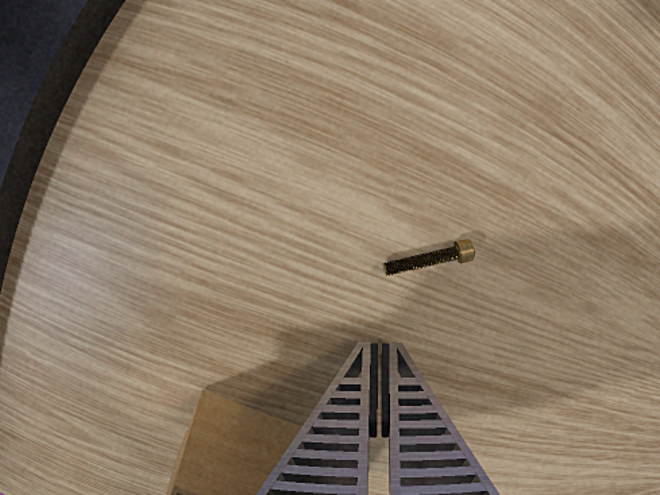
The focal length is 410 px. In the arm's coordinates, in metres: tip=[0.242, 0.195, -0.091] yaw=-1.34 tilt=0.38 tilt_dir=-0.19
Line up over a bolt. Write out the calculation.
Bolt: at (432, 256)
Going straight down, the gripper lands at: (377, 345)
Offset right in the image ≈ 0.014 m
Offset up in the image ≈ 0.029 m
Image right, in the arm's axes = (cos(yaw), sin(yaw)) = (cos(-1.34), sin(-1.34)) = (0.229, -0.973)
Image up, in the arm's axes = (-sin(yaw), cos(yaw)) = (0.973, 0.229)
Move = offset right × image right + offset up × image up = 0.014 × (0.229, -0.973) + 0.029 × (0.973, 0.229) = (0.031, -0.007) m
Target = tip + move = (0.242, 0.195) + (0.031, -0.007) = (0.273, 0.188) m
Distance to move = √(0.031² + (-0.007)²) = 0.032 m
Lined up to begin with (within 0.02 m)? 0.032 ≥ 0.02, so no
